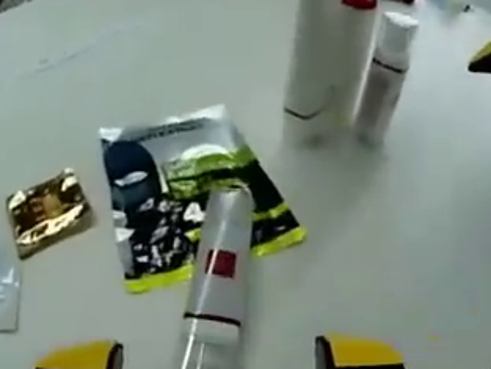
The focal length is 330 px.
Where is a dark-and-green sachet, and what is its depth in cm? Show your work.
Position in the image: (171, 189)
Edge pixels: (113, 212), (270, 179)
Apparent span = √((270 - 113)² + (212 - 179)²) = 160 px
True span ≈ 11.8 cm
Depth = focal length × true span / apparent span = 330 × 11.8 / 160 = 24.3 cm
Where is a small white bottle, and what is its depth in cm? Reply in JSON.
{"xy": [386, 79], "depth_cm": 22.7}
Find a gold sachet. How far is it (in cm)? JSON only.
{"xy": [49, 212], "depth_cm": 23.1}
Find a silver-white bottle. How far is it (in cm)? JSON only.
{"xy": [215, 291], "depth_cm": 15.8}
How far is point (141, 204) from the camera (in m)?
0.235
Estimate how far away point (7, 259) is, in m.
0.202
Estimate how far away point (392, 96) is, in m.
0.236
